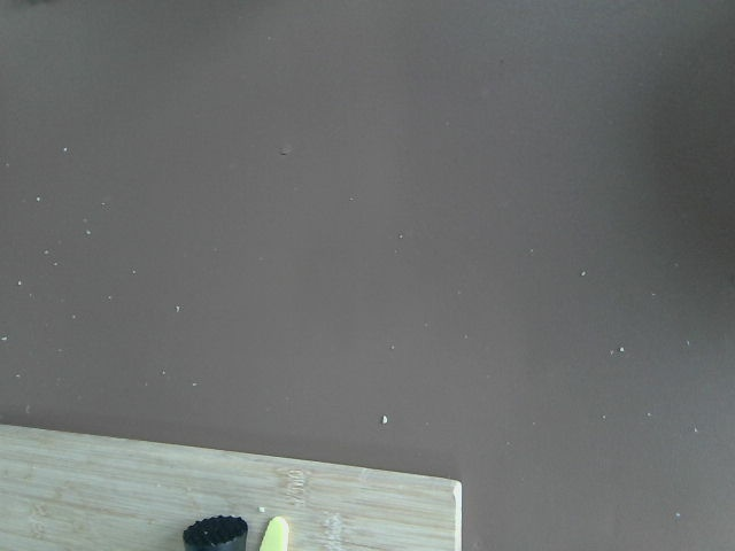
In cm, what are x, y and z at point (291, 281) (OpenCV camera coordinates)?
(-4.5, 0.5, 30.4)

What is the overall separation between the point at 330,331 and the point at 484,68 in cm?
16.2

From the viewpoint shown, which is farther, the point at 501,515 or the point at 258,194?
the point at 258,194

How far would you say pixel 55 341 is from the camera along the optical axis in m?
0.35

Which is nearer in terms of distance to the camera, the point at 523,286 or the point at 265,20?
the point at 523,286

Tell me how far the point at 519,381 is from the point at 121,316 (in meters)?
0.24

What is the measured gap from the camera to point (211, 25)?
324mm

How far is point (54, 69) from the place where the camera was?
359 millimetres

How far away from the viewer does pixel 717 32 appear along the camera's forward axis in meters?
0.24

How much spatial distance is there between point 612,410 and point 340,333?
0.14 m

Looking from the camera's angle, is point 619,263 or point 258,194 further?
point 258,194

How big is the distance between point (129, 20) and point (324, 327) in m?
0.24

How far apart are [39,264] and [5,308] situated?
0.04 meters

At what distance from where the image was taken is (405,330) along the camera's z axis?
11.18 inches

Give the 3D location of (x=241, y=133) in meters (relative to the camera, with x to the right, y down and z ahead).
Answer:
(-0.076, -0.083, 0.316)

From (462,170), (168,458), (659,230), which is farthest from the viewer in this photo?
(168,458)

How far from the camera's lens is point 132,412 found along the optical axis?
333 mm

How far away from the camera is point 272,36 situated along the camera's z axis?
311 millimetres

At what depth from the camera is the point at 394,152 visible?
0.29 meters

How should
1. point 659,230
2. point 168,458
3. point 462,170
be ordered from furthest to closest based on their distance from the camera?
point 168,458, point 462,170, point 659,230

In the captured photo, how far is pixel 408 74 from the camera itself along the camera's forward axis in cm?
28.7

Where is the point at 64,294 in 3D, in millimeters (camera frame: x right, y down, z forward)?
(-201, 14, 351)

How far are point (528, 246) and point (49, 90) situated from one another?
0.33 meters
